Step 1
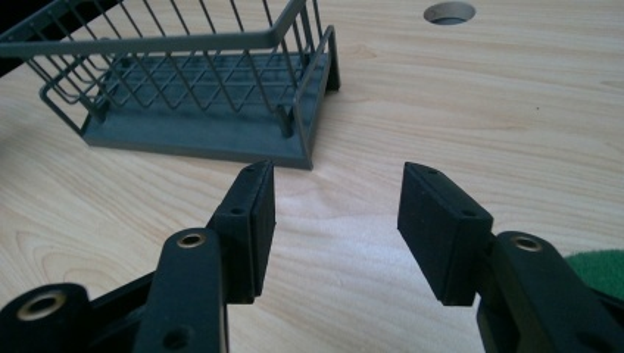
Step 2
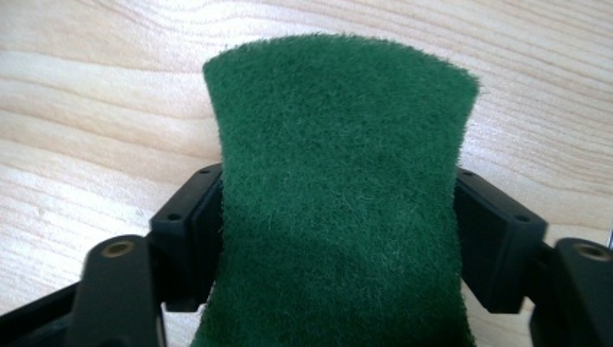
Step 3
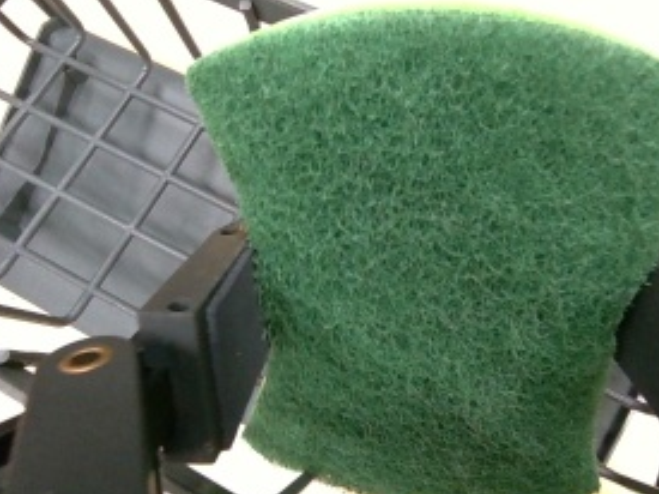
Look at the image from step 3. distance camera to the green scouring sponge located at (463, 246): 7.0 centimetres
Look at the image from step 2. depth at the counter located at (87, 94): 11.1 centimetres
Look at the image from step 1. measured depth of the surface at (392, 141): 23.2 centimetres
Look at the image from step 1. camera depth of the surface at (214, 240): 7.0 centimetres
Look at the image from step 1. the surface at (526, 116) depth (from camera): 22.3 centimetres
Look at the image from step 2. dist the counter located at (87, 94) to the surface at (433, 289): 12.6 centimetres
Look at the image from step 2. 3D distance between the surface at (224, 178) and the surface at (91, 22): 8.9 centimetres
